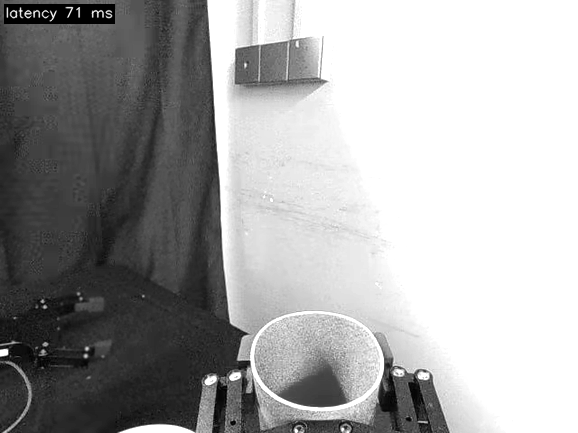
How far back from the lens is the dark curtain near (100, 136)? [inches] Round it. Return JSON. {"result_in": 33}
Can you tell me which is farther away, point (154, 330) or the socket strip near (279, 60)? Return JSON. {"result": "socket strip near (279, 60)"}
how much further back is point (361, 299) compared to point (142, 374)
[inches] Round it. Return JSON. {"result_in": 12}
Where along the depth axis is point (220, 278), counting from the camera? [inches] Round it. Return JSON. {"result_in": 38}
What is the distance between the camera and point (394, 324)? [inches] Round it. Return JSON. {"result_in": 31}
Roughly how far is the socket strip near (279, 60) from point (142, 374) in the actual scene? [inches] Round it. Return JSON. {"result_in": 27}
